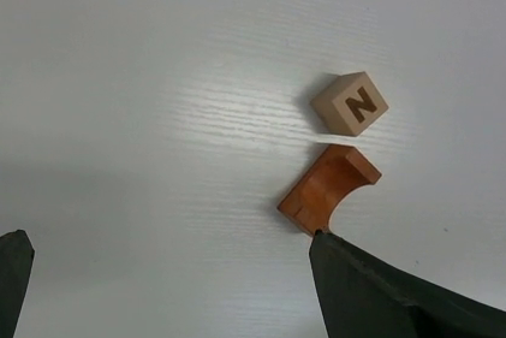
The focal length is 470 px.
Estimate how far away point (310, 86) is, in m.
0.32
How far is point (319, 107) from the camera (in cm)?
31.1
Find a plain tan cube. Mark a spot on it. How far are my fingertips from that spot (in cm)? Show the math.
Where the fingertips would meet: pixel (168, 242), depth ≈ 14.9 cm
Plain tan cube: pixel (351, 104), depth ≈ 29.3 cm
Ahead = object depth − fingertip depth = 29.3 − 14.9 = 14.4 cm
Right of the fingertips ≈ 10.8 cm
Down from the fingertips ≈ -6.8 cm
Straight-line distance = √(ahead² + right² + down²) = √(14.4² + 10.8² + (-6.8)²) = 19.2 cm
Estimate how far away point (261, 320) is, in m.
0.34
